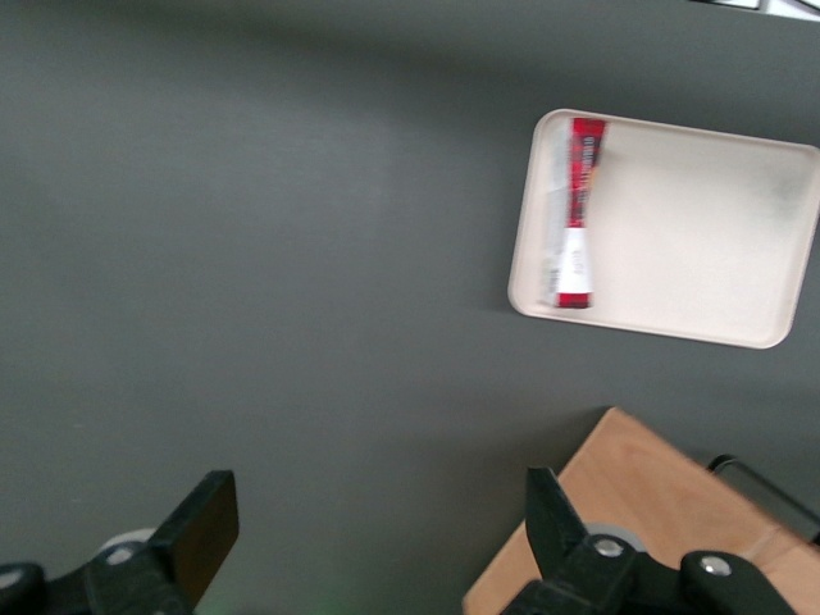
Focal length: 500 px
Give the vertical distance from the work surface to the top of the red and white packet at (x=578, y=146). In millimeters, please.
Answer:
Its top is 107 mm up.
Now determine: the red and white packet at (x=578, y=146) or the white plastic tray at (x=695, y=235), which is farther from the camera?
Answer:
That's the white plastic tray.
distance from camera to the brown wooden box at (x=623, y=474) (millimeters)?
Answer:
It's 569 mm away.
